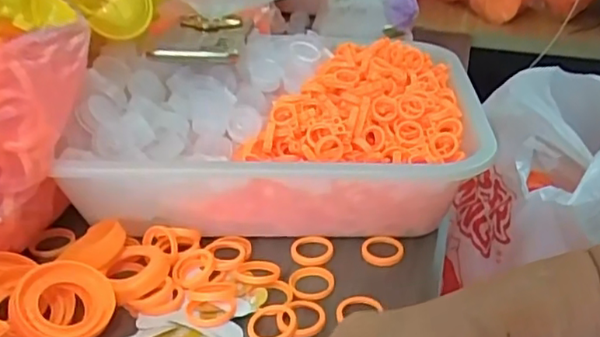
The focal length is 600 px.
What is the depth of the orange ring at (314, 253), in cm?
50.8
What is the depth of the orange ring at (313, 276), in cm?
47.7
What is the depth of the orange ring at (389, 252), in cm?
51.6
